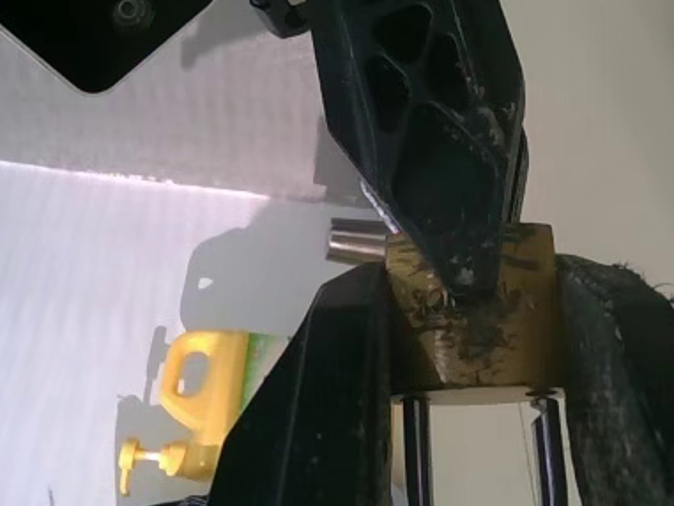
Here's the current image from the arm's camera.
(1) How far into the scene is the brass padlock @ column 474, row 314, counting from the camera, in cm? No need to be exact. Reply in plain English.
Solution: In camera coordinates, the brass padlock @ column 474, row 314 has a depth of 9 cm.
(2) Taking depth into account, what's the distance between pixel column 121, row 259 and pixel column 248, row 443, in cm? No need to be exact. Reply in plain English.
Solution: Between pixel column 121, row 259 and pixel column 248, row 443, the distance is 70 cm.
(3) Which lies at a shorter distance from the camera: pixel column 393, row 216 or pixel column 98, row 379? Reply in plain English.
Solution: Of pixel column 393, row 216 and pixel column 98, row 379, the lower depth value goes to pixel column 393, row 216.
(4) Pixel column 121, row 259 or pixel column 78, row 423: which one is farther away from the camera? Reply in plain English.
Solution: As for pixel column 121, row 259 and pixel column 78, row 423, the farther away is pixel column 121, row 259.
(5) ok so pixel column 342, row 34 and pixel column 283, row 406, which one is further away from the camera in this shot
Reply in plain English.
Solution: Of pixel column 342, row 34 and pixel column 283, row 406, the more remote from the camera is pixel column 342, row 34.
